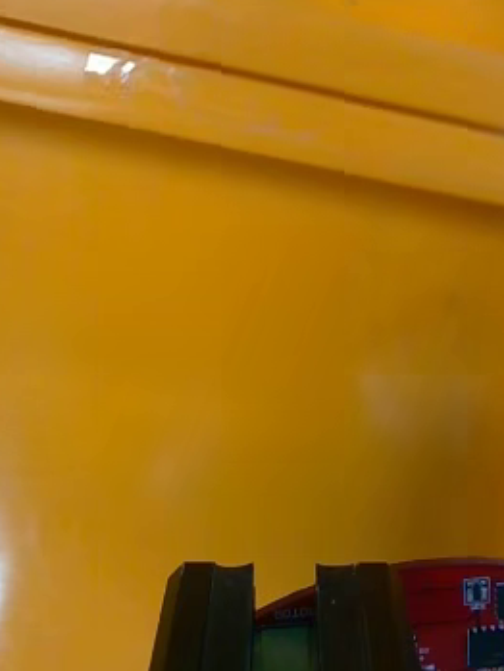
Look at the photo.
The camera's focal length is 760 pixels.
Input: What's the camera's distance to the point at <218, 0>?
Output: 5.7 in
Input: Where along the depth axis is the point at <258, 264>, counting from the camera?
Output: 9.1 in
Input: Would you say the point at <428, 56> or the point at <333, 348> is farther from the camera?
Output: the point at <333, 348>
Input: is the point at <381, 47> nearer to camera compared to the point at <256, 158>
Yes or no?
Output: yes
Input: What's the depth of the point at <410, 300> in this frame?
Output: 9.5 in
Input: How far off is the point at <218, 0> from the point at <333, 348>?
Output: 4.9 in
